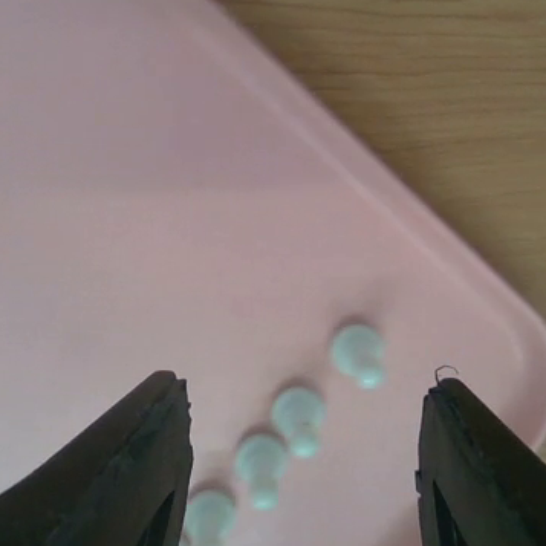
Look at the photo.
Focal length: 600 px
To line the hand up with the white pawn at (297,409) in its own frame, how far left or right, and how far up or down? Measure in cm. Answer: left: 0.4; down: 6.8
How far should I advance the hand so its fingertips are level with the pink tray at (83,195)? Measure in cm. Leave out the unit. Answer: 8.2
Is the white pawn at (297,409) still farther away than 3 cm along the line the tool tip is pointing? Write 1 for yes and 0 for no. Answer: 1
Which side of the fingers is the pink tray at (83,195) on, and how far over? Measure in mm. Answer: left: 65
